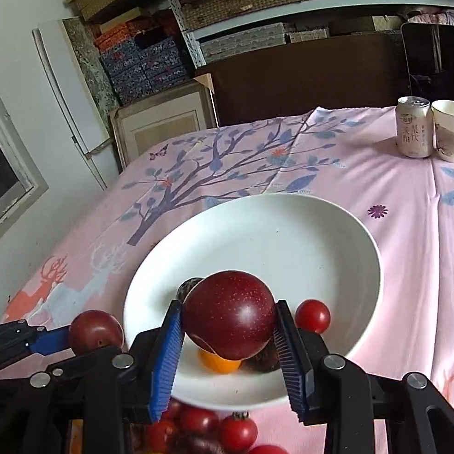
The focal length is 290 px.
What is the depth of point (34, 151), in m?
1.120
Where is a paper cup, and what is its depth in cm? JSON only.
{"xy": [452, 116], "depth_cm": 28.6}
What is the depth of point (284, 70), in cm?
104.6
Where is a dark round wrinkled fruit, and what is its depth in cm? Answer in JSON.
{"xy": [229, 310], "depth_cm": 11.1}
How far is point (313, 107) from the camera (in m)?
1.095
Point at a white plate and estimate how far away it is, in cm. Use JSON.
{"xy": [301, 243], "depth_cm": 31.1}
